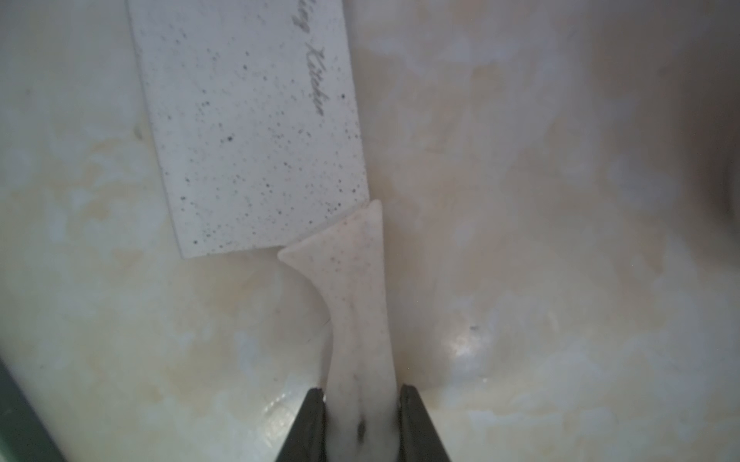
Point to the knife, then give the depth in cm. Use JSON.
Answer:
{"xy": [256, 139], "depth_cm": 8.2}

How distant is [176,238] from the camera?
0.086m

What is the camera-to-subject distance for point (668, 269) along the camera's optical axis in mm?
92

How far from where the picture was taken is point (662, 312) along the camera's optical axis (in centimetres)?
9.4

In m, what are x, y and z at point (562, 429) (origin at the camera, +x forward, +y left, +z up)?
(0.102, -0.077, -0.070)

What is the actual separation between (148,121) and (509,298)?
0.139 m

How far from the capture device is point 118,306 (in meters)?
0.098

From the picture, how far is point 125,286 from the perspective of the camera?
9.7cm

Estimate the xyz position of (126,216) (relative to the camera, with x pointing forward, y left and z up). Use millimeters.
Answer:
(93, 86, 7)

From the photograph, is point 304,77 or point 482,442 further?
point 482,442

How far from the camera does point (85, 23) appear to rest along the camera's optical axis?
0.084 m

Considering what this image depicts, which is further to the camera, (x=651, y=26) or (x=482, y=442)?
(x=482, y=442)

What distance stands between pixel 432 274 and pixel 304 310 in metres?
0.049

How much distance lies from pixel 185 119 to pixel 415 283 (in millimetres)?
90

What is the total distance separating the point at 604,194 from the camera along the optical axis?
0.089 m

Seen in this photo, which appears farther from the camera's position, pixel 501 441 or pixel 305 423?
pixel 501 441

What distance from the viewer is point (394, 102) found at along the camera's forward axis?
86 mm

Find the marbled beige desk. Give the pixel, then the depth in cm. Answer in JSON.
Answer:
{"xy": [560, 240], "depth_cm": 9.1}
